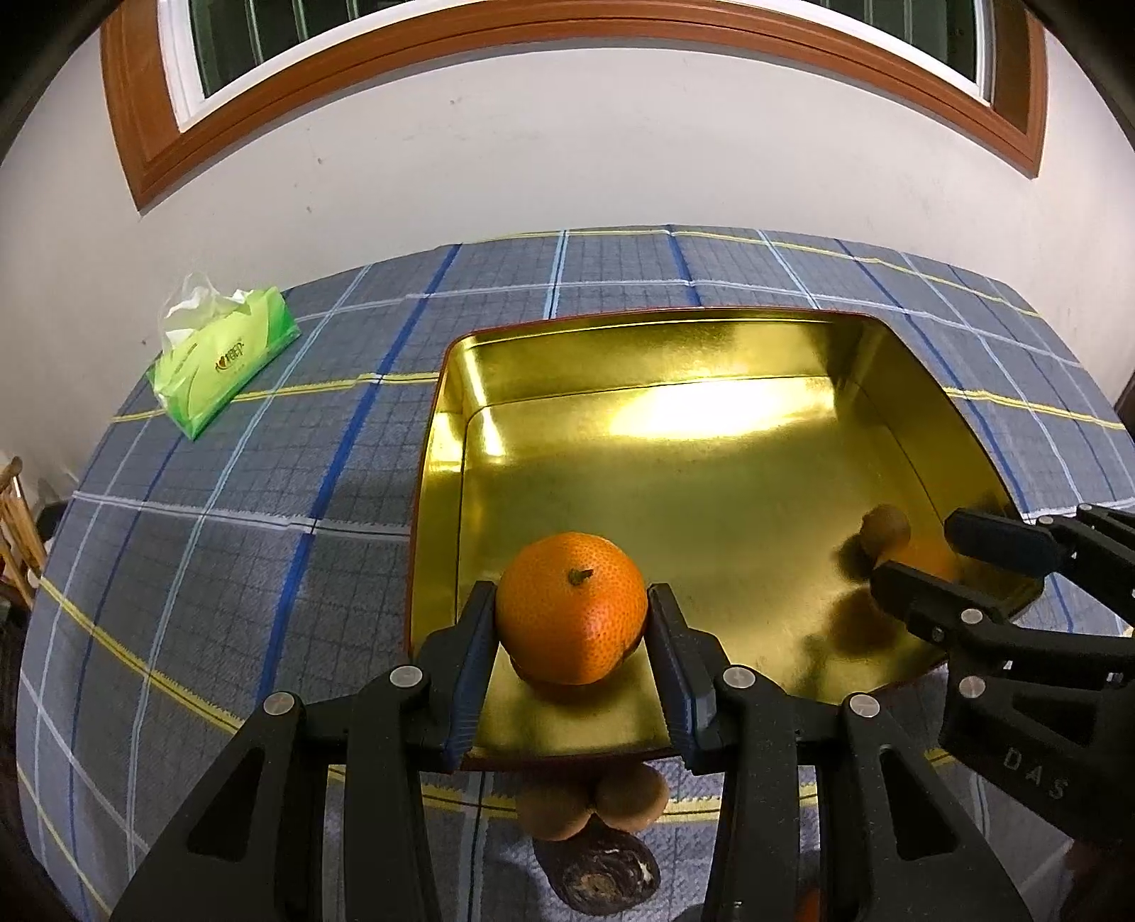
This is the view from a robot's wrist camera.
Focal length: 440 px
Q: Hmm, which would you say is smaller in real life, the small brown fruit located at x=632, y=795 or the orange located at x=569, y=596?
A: the small brown fruit
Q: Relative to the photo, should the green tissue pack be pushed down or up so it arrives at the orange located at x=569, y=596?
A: down
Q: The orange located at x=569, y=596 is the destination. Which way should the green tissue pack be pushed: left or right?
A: right
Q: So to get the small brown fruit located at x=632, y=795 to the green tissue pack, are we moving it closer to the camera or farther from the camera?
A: farther
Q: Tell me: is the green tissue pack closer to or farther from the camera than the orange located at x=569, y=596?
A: farther
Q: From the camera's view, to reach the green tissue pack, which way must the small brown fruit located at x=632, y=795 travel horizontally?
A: left
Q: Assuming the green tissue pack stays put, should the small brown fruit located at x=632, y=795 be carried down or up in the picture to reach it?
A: up
